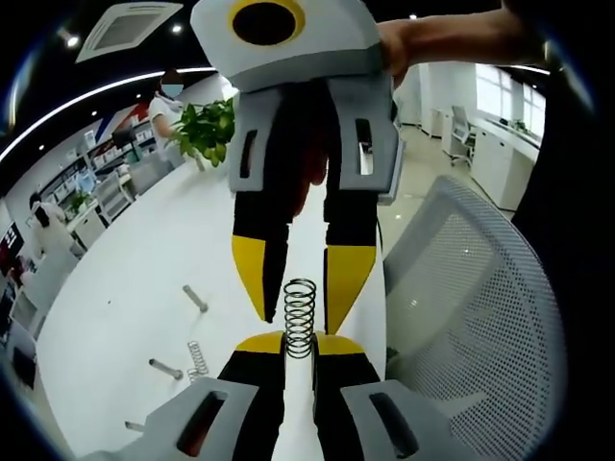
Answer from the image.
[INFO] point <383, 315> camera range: 9 inches
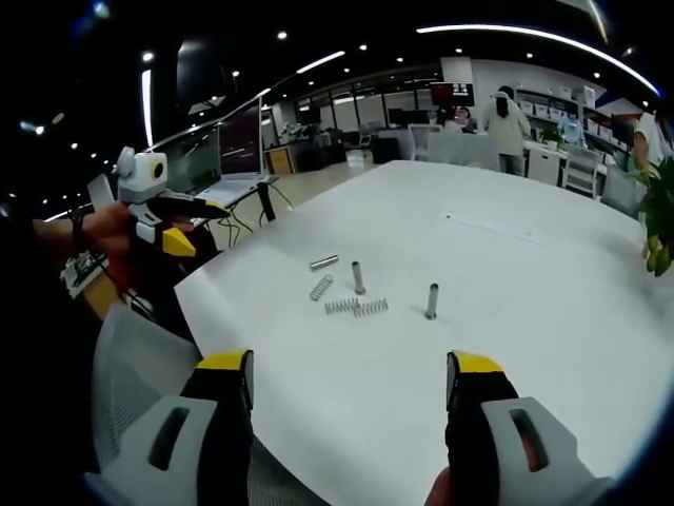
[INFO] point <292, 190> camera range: 149 inches
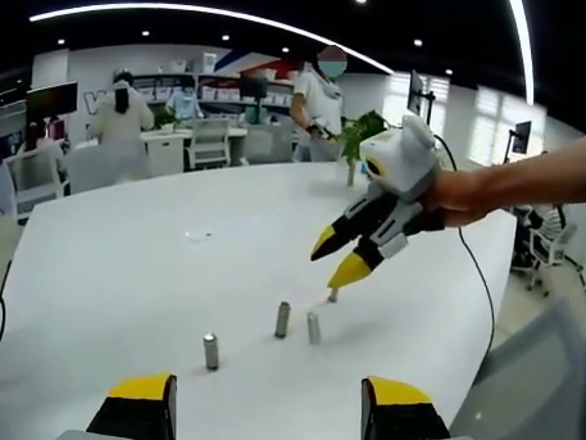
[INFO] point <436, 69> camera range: 187 inches
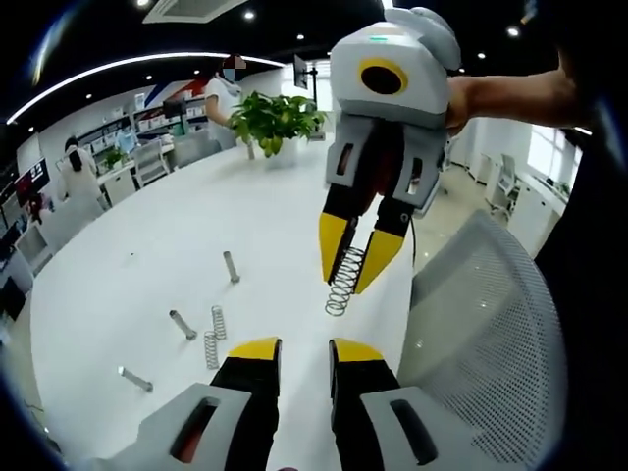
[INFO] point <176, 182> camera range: 31 inches
